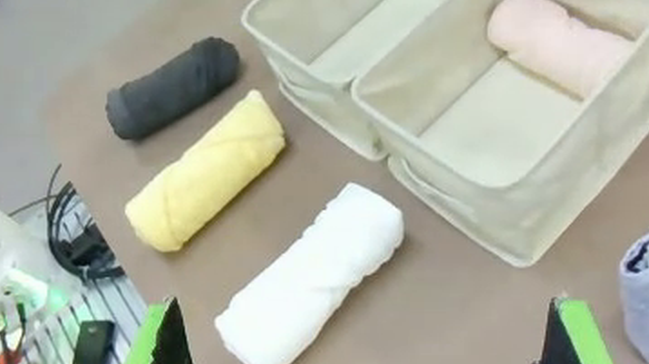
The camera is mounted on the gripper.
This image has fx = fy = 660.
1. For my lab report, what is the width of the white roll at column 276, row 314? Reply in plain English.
About 7.5 centimeters across.
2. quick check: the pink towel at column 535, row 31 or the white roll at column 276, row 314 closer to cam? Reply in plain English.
The white roll is closer.
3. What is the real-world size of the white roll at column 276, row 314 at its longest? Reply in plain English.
That's around 21.3 centimeters.
